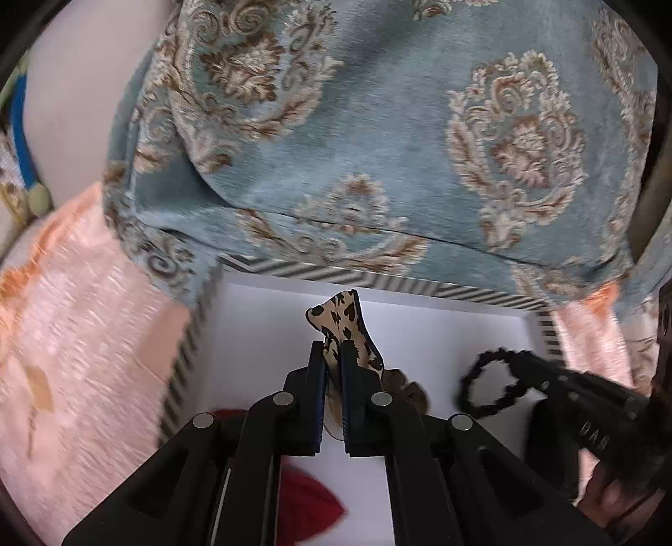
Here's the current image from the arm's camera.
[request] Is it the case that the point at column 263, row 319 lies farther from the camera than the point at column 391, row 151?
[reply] no
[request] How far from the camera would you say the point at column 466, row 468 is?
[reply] around 1.6 inches
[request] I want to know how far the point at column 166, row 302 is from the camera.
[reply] around 7.4 inches
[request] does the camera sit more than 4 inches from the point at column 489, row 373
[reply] yes
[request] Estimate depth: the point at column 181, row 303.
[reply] around 7.5 inches
